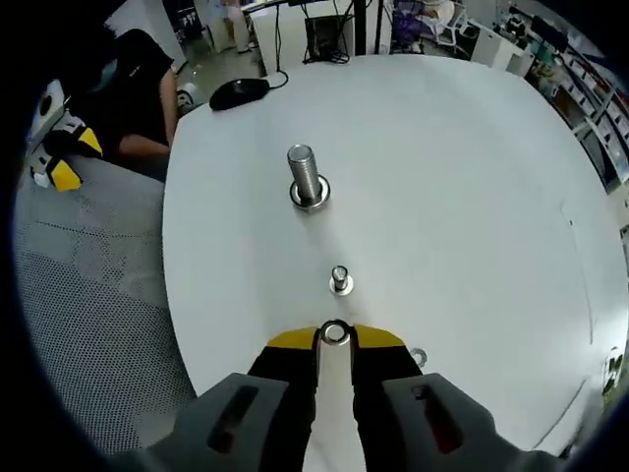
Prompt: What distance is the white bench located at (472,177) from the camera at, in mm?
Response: 202 mm

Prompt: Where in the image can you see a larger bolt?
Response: (307,177)

